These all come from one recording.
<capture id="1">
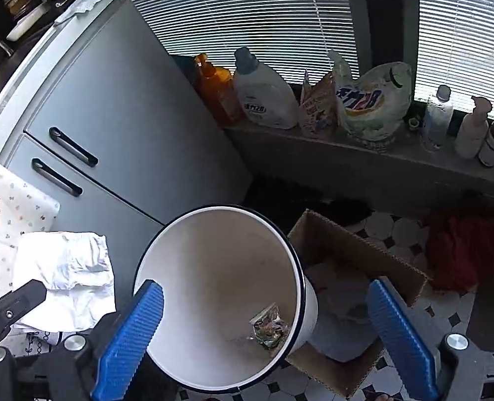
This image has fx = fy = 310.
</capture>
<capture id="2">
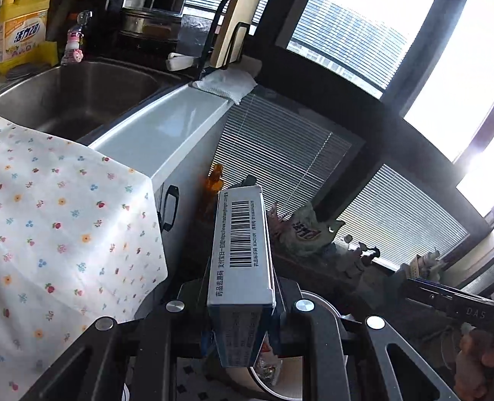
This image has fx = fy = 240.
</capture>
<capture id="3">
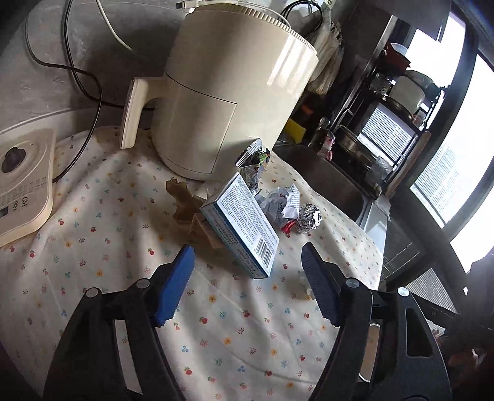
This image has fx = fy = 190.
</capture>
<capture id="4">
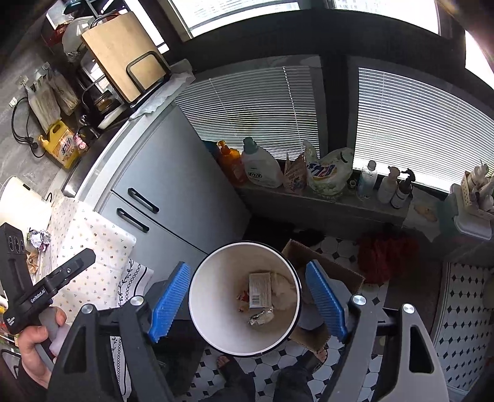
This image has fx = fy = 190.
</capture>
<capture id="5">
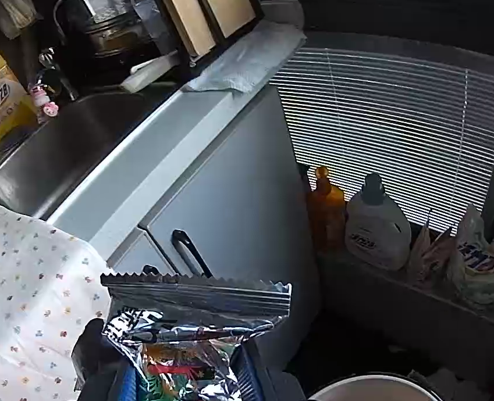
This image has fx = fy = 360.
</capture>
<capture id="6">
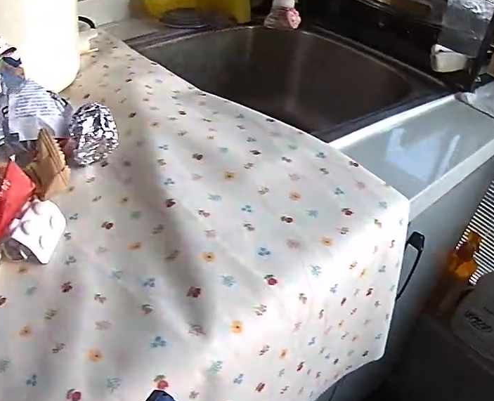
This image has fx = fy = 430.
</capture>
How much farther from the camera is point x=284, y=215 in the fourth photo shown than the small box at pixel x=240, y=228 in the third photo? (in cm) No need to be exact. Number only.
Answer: 79
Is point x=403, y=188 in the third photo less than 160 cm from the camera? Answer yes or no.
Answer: yes
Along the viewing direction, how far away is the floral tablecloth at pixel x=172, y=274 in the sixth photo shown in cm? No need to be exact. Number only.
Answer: 25
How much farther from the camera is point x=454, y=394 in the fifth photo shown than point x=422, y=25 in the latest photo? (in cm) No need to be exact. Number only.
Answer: 29
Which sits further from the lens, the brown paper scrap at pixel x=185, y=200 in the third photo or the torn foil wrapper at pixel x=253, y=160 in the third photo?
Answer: torn foil wrapper
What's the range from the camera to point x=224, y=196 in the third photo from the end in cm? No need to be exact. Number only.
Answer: 82
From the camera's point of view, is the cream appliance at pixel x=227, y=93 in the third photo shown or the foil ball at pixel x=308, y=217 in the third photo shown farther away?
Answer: foil ball
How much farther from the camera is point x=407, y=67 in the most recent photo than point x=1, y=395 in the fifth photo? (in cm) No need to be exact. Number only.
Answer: 32
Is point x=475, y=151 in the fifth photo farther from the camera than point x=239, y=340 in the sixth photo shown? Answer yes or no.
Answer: yes
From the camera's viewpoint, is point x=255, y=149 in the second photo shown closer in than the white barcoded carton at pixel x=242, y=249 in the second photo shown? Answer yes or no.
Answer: no
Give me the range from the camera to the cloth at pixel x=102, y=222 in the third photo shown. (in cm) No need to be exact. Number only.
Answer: 17
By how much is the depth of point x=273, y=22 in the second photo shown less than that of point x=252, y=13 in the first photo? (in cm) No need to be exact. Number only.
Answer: 11
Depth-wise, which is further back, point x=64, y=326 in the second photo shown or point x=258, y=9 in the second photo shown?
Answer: point x=258, y=9 in the second photo shown
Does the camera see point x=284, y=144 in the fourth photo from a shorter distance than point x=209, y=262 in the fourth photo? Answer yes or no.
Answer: no
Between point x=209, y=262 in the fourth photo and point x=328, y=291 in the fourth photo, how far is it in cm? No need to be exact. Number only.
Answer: 35
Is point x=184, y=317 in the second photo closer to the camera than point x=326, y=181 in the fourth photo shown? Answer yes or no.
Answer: yes
